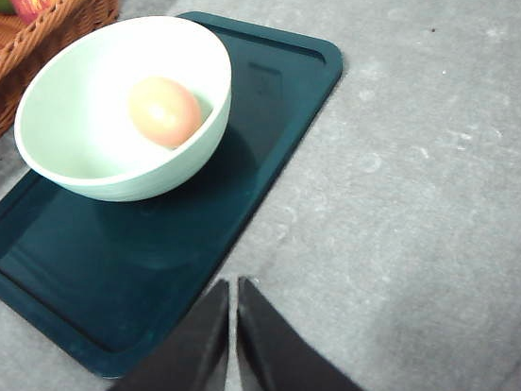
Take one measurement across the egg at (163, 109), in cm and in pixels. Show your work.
True span ~ 4.0 cm
Opposite edges: (140, 133), (185, 88)
Apparent span = sqrt((185 - 140)**2 + (133 - 88)**2) = 64 px
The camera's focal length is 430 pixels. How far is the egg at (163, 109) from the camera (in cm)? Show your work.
Depth = focal length * true span / apparent span = 430 * 4.0 / 64 = 26.9 cm
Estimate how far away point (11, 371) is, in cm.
23.9
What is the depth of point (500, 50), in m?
0.290
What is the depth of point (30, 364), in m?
0.240
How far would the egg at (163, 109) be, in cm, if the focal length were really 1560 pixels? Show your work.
Depth = focal length * true span / apparent span = 1560 * 4.0 / 64 = 97.5 cm
